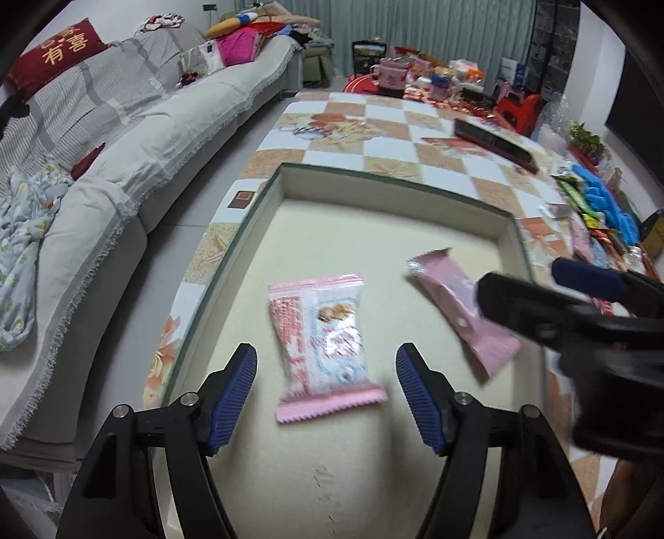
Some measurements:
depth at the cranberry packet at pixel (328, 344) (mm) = 127
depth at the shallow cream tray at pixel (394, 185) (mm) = 186
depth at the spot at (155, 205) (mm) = 707
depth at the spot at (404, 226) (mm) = 200
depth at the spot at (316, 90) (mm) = 1818
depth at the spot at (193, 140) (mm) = 769
